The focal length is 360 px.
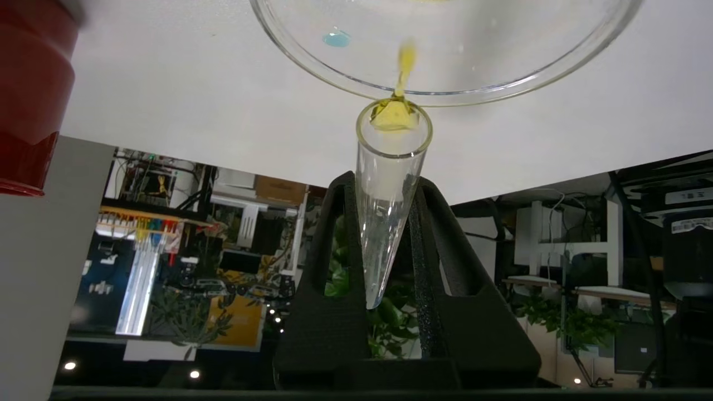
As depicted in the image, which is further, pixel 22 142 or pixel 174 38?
pixel 174 38

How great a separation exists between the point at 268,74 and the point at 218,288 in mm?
2731

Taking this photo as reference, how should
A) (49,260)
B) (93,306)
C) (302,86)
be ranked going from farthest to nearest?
1. (93,306)
2. (49,260)
3. (302,86)

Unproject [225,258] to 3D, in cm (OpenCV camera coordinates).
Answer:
(-99.9, 47.7, 280.9)

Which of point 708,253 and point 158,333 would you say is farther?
point 158,333

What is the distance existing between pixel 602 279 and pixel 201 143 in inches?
125.06

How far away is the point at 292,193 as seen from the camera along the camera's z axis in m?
2.517

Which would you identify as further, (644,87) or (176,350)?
(176,350)

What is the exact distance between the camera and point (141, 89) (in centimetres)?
26.5

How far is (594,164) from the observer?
0.275 meters

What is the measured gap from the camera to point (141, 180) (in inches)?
102.15

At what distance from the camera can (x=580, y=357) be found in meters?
2.775

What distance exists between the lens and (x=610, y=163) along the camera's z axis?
268 millimetres

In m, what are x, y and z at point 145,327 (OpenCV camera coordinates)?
(-1.932, 1.211, 3.323)

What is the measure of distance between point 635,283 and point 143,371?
4153 mm

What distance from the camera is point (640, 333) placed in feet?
8.376

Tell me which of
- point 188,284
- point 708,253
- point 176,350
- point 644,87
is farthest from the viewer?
point 176,350

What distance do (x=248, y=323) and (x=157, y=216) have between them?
206.5cm

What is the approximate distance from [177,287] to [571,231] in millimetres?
3145

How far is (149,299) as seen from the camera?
10.737ft

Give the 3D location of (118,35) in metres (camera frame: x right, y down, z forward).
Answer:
(-0.129, -0.089, 0.196)

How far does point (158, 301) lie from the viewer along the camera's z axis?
333.7cm

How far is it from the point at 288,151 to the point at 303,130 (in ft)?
0.235
